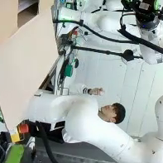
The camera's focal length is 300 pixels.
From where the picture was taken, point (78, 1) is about 2.3 m away.
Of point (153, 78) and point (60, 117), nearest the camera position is point (60, 117).
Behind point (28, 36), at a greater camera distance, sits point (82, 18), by 1.5 m.
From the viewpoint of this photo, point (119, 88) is 3.6 m away.
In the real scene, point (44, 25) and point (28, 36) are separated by 0.1 m, point to point.
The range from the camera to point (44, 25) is 0.7 m.
